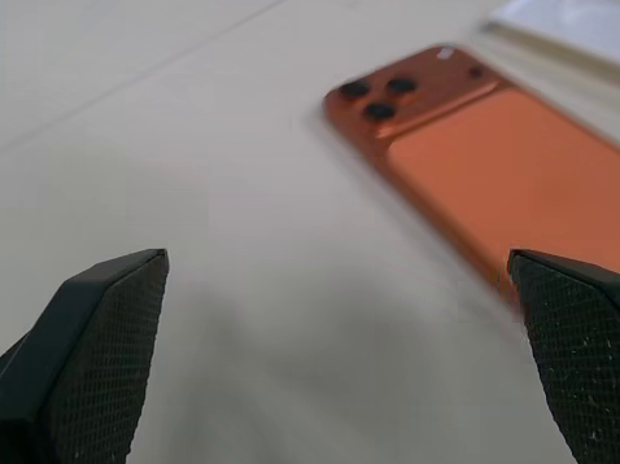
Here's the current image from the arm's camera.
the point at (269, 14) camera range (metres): 0.296
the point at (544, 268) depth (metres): 0.091
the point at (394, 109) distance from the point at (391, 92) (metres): 0.011
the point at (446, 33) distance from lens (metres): 0.259
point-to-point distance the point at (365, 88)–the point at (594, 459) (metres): 0.169
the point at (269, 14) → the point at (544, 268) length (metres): 0.254
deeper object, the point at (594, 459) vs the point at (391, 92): point at (391, 92)
